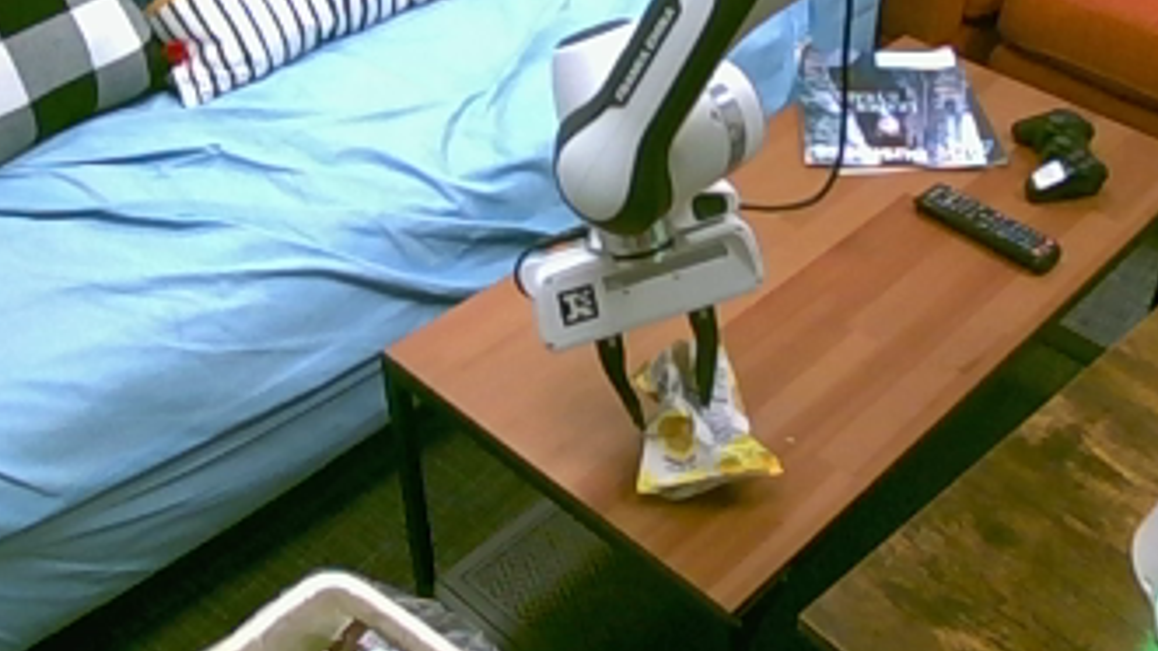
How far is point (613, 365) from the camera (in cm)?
117.9
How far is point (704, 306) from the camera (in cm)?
118.9
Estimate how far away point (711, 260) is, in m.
1.172
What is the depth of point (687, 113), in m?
0.945
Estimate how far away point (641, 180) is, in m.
0.969
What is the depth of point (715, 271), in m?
1.176
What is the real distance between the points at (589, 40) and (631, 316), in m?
0.240
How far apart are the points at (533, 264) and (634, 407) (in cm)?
15.9
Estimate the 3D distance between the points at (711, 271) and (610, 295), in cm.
8.9
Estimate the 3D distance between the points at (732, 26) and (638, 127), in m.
0.105
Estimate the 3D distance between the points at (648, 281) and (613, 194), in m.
0.198
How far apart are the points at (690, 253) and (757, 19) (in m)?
0.307
